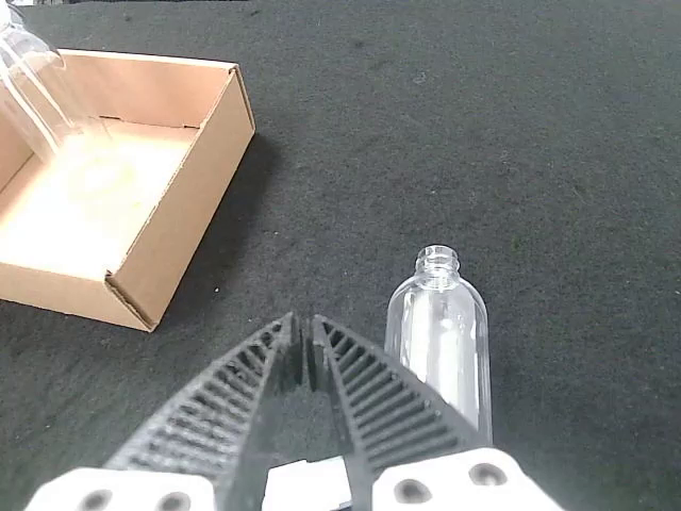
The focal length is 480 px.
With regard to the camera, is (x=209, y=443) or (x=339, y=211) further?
(x=339, y=211)

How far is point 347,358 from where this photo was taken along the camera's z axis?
0.113 metres

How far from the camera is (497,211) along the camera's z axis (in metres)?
0.262

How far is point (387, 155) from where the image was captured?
29.5cm

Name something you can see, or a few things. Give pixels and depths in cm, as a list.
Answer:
- standing bottle (437,329): 18.5 cm

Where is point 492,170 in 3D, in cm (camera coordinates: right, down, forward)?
(9.1, -4.6, 27.8)

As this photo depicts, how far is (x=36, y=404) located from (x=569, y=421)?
0.242 metres

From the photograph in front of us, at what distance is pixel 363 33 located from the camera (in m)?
0.364

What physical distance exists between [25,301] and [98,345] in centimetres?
5.2

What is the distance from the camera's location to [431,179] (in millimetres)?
281

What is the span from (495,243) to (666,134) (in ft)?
0.411

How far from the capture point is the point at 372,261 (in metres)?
0.256

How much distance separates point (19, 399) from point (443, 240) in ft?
0.740

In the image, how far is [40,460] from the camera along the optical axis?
0.217 metres

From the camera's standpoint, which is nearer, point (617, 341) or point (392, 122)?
point (617, 341)

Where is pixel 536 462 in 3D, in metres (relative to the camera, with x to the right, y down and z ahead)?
(0.080, 0.084, 0.192)

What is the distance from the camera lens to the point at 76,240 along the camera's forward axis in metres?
0.281
